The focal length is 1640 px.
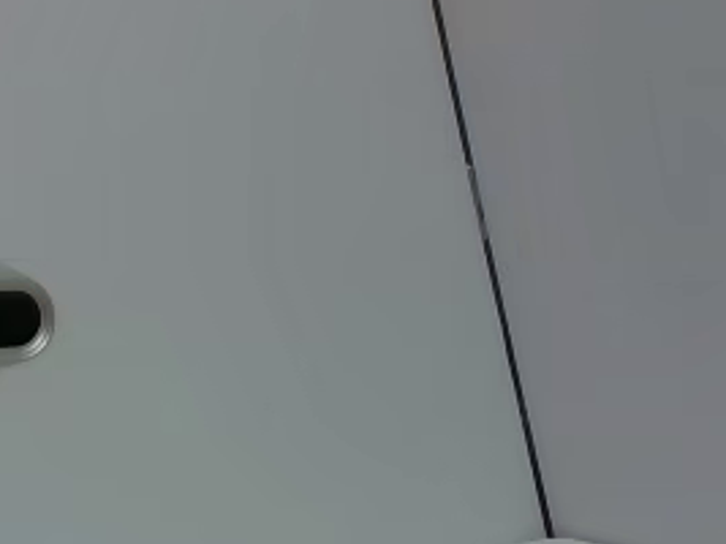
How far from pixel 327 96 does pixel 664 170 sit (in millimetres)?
216

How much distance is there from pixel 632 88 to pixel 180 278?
10.41 inches

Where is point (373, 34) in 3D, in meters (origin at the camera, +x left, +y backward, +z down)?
(-0.005, -0.975, -0.137)

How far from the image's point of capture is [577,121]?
0.896 m

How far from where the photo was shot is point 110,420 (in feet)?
2.996

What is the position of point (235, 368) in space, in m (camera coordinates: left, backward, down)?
(0.073, -0.942, 0.055)

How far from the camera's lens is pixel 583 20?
0.870m

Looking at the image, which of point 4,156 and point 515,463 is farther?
point 515,463

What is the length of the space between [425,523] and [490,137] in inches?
9.09

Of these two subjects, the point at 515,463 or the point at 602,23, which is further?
the point at 515,463

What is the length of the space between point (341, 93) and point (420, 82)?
0.050 meters

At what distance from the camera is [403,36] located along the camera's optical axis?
0.983 meters

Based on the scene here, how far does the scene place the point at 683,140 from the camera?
81.9 cm

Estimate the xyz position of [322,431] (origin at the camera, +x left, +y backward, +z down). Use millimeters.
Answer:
(23, -963, 93)

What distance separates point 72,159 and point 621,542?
378 millimetres

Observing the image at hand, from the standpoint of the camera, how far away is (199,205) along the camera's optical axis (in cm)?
93.3

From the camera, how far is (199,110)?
0.933 metres

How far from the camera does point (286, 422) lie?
955 millimetres

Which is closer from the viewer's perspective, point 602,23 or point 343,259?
point 602,23

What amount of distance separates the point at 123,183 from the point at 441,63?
0.207 meters

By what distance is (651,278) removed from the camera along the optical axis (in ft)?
2.845
